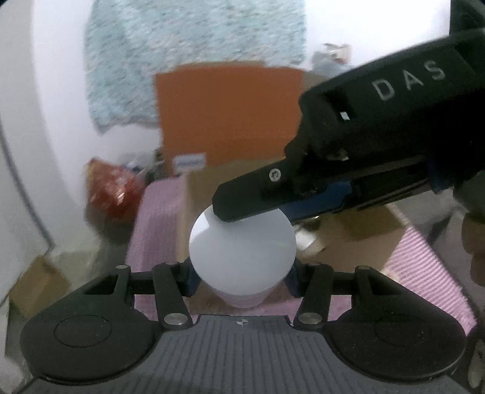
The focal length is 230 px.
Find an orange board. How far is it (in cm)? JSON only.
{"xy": [227, 118], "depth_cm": 60.5}
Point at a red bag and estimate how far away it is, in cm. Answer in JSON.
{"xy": [112, 191], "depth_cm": 85.6}
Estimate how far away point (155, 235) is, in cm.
40.5
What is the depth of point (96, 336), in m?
0.04
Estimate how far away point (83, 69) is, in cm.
86.4
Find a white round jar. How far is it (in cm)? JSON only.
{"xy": [242, 252], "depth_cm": 9.9}
